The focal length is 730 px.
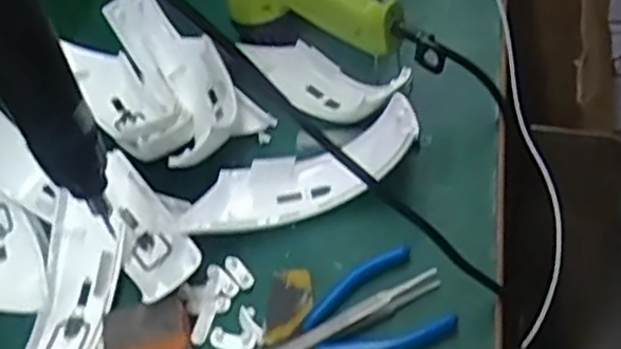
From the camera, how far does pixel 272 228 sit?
1.491 feet

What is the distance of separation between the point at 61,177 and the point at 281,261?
0.152 meters

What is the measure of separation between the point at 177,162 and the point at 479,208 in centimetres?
20.5

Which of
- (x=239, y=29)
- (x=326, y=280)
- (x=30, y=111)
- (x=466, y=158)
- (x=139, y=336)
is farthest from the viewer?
(x=239, y=29)

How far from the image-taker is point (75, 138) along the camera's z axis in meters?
0.336

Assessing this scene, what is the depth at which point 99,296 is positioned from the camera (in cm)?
43.4

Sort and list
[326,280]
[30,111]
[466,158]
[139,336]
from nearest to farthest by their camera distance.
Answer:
[30,111] < [139,336] < [326,280] < [466,158]

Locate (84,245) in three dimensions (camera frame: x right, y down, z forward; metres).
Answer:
(-0.144, 0.045, 0.462)

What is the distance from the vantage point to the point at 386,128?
448 millimetres

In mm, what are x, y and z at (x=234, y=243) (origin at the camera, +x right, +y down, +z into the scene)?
(-47, 43, 453)

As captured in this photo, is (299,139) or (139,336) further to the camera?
(299,139)

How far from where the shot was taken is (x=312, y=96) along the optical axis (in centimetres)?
52.7

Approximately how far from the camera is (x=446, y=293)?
413mm

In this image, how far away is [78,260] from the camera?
45.8cm

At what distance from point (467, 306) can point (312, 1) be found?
0.232 m

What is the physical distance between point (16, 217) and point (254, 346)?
8.00 inches

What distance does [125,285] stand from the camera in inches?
17.53

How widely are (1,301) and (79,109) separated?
0.562ft

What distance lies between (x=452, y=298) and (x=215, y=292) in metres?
0.140

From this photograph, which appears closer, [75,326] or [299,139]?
[75,326]

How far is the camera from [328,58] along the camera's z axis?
0.524m

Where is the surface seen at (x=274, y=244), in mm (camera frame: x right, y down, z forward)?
(-22, 44, 454)
